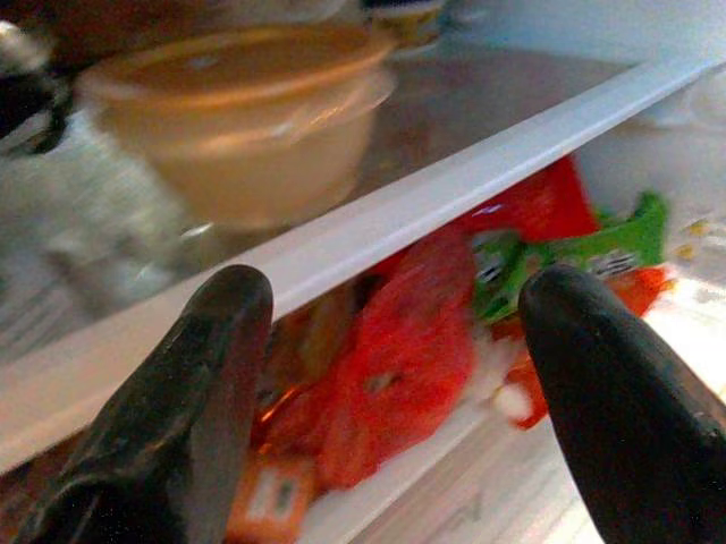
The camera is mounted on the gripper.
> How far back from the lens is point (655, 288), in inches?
Approx. 16.5 inches
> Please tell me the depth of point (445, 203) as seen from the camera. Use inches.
Approx. 8.3 inches
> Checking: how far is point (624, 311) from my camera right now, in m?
Approx. 0.076 metres
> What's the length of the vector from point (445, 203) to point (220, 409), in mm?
Approx. 163 millimetres
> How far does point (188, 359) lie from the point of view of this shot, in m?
Approx. 0.066 metres
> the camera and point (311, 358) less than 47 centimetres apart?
Yes
